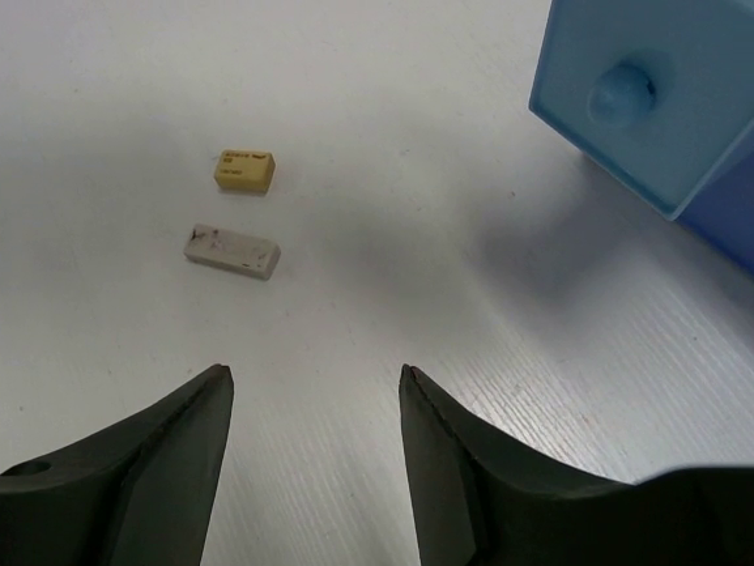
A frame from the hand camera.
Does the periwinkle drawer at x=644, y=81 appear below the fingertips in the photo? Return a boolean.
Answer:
False
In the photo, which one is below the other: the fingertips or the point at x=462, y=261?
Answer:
The fingertips
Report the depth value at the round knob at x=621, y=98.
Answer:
~159 mm
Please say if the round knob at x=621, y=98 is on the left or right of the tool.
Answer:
Right
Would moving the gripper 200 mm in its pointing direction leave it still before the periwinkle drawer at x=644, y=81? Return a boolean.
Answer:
False
